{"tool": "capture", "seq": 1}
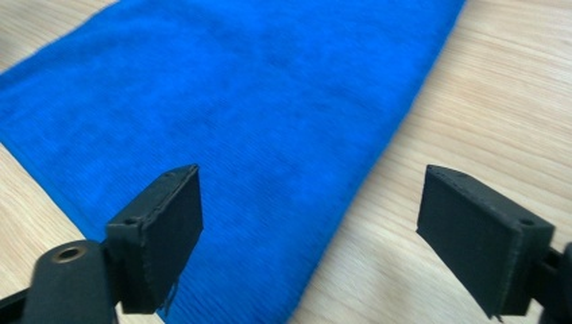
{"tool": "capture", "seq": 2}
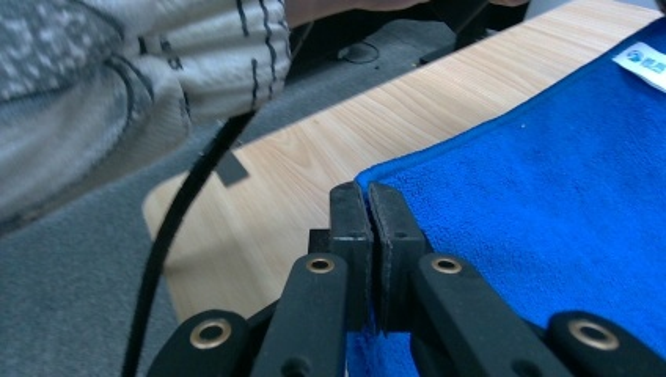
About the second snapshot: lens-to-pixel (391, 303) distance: 8 cm
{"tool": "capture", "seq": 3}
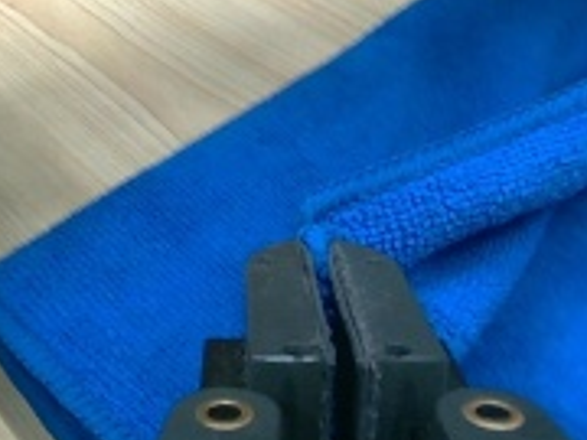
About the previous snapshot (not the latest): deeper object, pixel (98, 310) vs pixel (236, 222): pixel (98, 310)
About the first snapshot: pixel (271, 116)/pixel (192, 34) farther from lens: pixel (192, 34)
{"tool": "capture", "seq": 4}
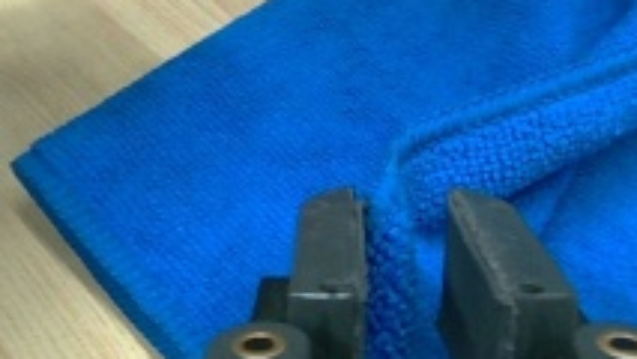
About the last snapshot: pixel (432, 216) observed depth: 13 cm
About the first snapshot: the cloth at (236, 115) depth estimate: 19 cm
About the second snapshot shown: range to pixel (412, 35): 174 cm
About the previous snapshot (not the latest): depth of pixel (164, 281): 17 cm
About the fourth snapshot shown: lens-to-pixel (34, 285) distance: 16 cm
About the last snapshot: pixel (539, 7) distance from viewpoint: 19 cm
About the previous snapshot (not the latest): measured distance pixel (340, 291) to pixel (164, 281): 9 cm
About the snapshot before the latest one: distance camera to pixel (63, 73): 24 cm
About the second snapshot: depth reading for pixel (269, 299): 20 cm
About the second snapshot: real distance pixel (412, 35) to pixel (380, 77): 43 cm
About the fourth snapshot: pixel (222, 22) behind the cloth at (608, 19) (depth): 3 cm
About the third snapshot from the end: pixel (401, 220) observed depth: 8 cm
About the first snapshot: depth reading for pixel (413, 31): 21 cm
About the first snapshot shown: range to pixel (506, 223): 6 cm
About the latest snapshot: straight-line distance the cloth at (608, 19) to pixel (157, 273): 14 cm
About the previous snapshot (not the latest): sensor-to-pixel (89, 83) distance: 24 cm
